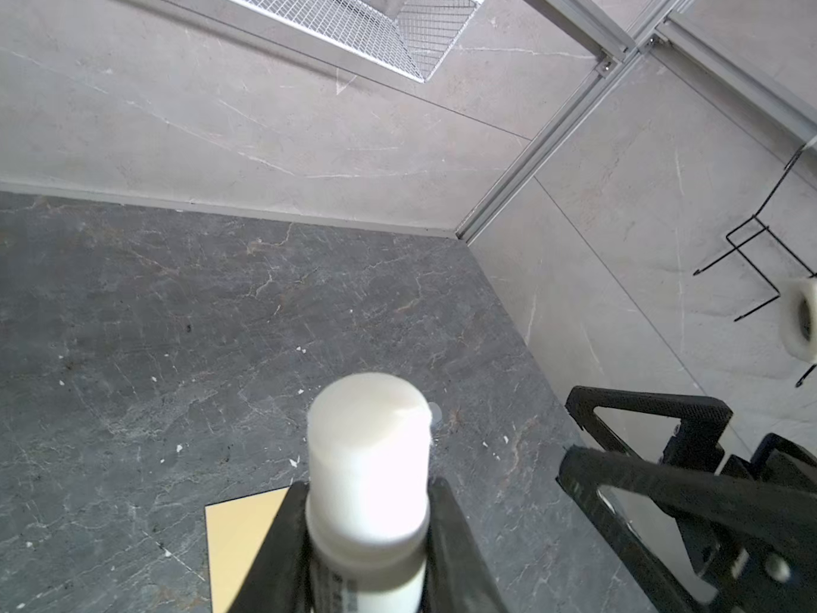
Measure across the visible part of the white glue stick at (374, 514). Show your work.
True size ≈ 2.3 cm
Opposite edges: (306, 513), (428, 516)
Size in the image = √((428 − 306)² + (516 − 513)²) = 122 px
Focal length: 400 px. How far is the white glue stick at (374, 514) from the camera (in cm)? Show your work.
Distance = focal length × true size ÷ size in the image = 400 × 2.3 ÷ 122 = 7.5 cm
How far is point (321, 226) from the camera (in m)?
0.66
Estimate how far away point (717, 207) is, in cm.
58.8
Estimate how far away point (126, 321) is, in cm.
41.3
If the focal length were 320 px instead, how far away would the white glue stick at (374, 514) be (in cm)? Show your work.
Distance = focal length × true size ÷ size in the image = 320 × 2.3 ÷ 122 = 6.0 cm
